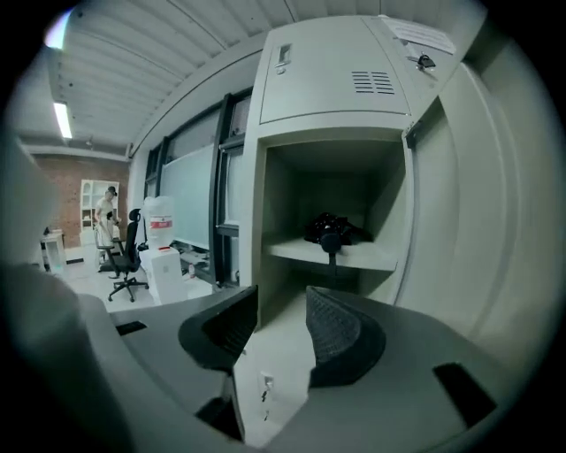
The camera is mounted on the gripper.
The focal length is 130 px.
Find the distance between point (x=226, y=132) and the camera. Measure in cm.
approx. 119.1 cm
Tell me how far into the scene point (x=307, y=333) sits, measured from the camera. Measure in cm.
approx. 27.2 cm
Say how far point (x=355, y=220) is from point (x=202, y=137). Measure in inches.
approx. 77.1 in
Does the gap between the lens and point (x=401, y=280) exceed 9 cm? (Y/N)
Y
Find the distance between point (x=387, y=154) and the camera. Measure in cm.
approx. 24.8 cm
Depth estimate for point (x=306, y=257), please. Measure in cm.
approx. 25.2 cm
